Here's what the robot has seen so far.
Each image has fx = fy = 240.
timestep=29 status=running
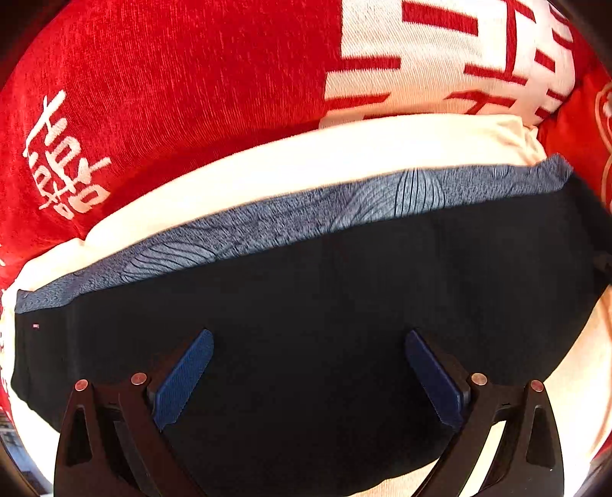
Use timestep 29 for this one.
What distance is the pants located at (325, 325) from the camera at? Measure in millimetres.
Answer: Estimated at 128 mm.
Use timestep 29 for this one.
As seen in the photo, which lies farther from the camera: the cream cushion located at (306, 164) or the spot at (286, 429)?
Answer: It would be the cream cushion located at (306, 164).
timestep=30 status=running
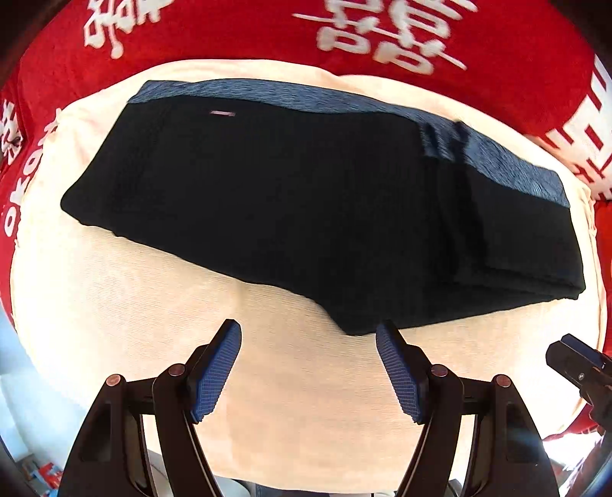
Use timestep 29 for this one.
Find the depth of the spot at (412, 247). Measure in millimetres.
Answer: Roughly 137 mm.
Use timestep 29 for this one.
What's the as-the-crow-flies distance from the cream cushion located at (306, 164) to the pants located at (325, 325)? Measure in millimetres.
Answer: Looks like 115 mm.
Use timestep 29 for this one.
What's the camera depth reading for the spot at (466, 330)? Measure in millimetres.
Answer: Estimated at 116 mm.
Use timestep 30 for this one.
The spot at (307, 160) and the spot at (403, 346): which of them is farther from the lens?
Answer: The spot at (307, 160) is deeper.
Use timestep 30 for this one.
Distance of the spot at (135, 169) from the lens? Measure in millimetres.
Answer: Around 175 mm.
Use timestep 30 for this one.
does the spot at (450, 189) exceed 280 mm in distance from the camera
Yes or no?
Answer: no
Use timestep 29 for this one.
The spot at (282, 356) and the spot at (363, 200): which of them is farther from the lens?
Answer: The spot at (363, 200) is deeper.
